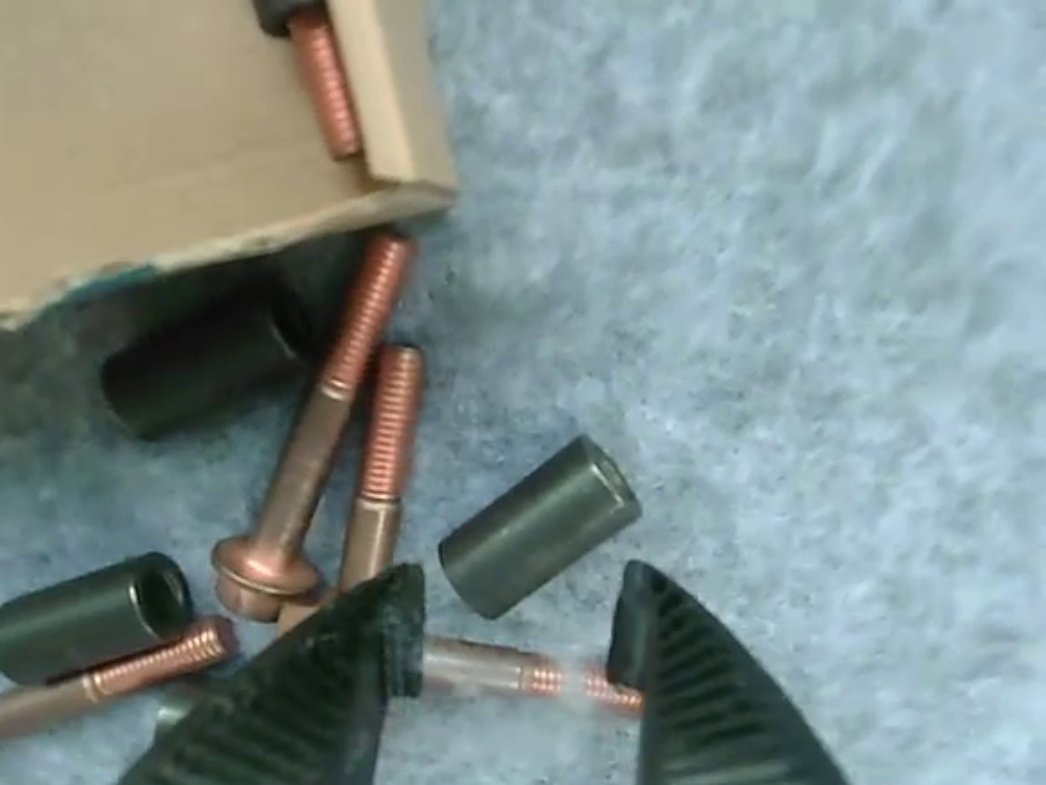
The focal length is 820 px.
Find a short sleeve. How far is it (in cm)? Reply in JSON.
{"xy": [537, 526], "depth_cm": 14.5}
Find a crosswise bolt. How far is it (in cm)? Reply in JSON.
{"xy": [513, 677], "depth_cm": 16.2}
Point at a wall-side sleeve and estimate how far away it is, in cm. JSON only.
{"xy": [202, 372], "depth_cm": 14.2}
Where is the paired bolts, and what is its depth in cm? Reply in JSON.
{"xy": [321, 426], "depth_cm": 15.0}
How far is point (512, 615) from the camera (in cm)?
16.4
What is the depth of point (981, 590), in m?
0.152
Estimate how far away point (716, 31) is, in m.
0.133
